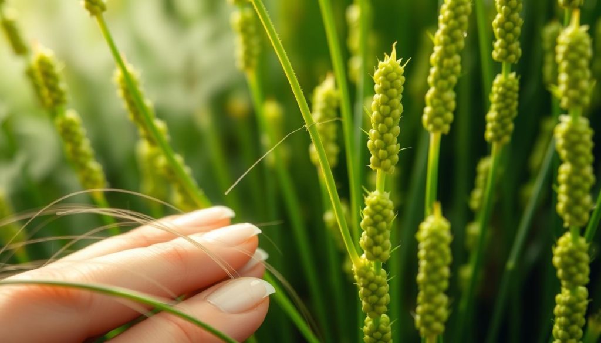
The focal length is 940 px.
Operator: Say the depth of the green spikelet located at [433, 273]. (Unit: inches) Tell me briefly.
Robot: The camera is separated from the green spikelet located at [433, 273] by 10.7in.
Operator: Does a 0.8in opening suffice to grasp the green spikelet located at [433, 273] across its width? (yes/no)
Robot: Yes
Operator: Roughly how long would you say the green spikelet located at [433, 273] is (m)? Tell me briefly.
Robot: The overall length of the green spikelet located at [433, 273] works out to 0.039m.
